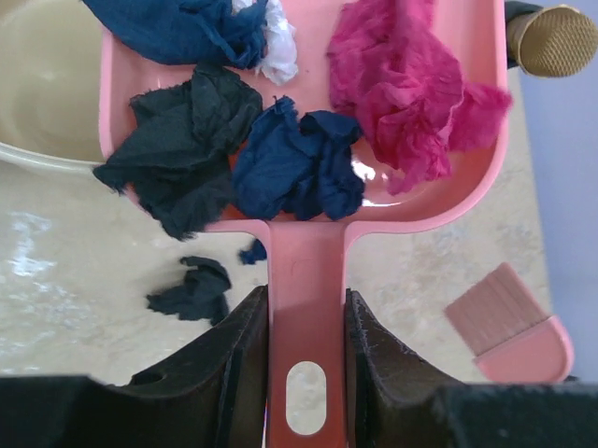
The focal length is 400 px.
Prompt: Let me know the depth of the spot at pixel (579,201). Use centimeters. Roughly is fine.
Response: 65 cm.

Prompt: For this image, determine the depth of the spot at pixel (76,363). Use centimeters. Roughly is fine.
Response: 40 cm.

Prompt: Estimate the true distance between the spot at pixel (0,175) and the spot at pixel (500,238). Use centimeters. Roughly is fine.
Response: 67 cm.

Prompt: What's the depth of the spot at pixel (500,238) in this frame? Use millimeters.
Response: 656 mm.

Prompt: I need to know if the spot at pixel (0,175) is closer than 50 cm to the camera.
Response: Yes.

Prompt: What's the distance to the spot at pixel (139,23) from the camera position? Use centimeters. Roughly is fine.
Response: 14 cm.

